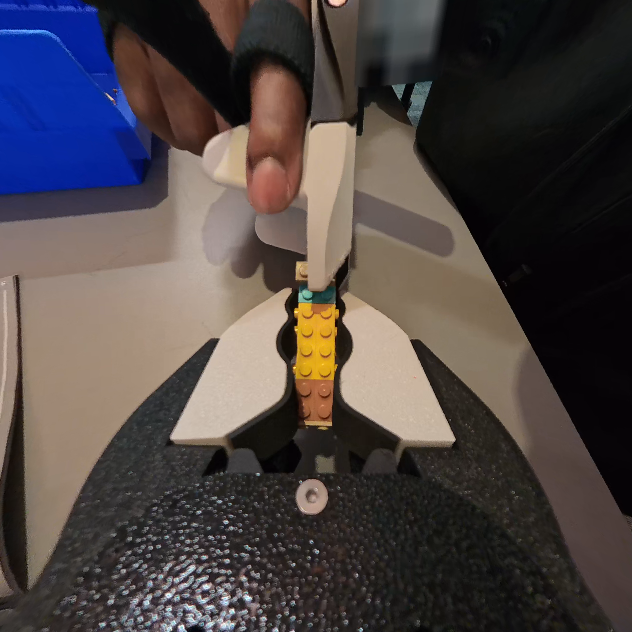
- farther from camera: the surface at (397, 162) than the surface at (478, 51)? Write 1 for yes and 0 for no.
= 1
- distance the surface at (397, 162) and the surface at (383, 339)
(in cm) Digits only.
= 26.2
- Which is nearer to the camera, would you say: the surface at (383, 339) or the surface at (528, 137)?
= surface at (383, 339)
